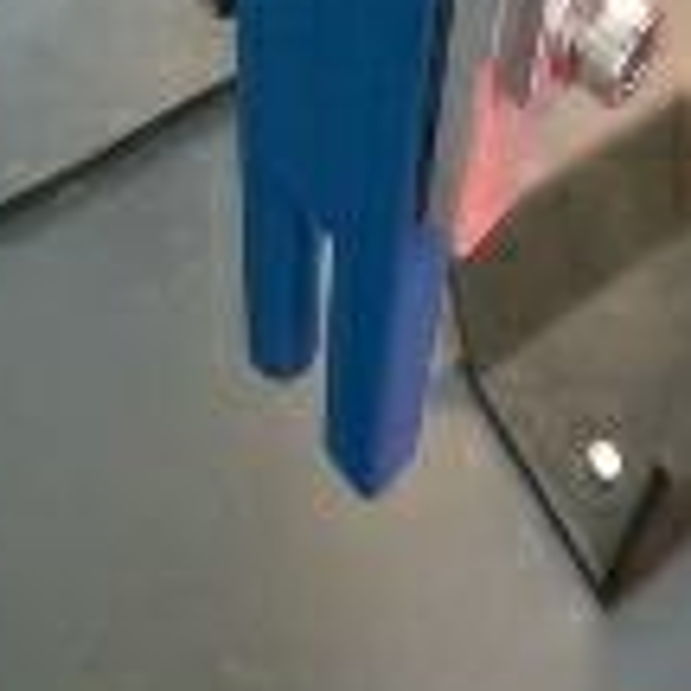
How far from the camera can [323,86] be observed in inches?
5.50

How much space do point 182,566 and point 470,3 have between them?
0.265m

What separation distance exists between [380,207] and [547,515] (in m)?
0.241

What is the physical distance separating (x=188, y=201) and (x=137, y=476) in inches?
3.84

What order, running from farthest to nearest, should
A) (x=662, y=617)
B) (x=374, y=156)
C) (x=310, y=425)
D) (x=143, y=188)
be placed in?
(x=143, y=188)
(x=310, y=425)
(x=662, y=617)
(x=374, y=156)

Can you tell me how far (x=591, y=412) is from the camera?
0.376m

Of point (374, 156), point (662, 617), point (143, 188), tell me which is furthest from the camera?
point (143, 188)

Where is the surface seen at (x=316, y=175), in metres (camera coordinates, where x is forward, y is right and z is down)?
(0.151, -0.004, -0.019)

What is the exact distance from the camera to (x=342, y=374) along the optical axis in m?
0.174

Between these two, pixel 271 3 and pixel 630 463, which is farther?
pixel 630 463

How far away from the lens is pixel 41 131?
1.332 ft

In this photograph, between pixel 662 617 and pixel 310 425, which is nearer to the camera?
pixel 662 617

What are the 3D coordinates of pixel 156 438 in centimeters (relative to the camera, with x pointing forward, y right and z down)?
(37.2, -7.0, 2.6)

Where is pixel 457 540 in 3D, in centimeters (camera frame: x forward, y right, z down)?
(36.1, 3.9, 5.1)

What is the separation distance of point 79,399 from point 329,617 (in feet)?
0.373

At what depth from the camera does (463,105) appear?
4.72 inches

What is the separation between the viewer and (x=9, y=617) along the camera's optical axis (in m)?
0.342

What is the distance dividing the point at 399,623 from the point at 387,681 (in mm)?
16

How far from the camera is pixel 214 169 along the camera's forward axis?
16.79 inches

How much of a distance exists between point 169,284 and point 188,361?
2.9cm

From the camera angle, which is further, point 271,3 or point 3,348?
point 3,348

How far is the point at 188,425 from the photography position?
376 mm

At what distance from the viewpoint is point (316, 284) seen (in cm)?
18.9
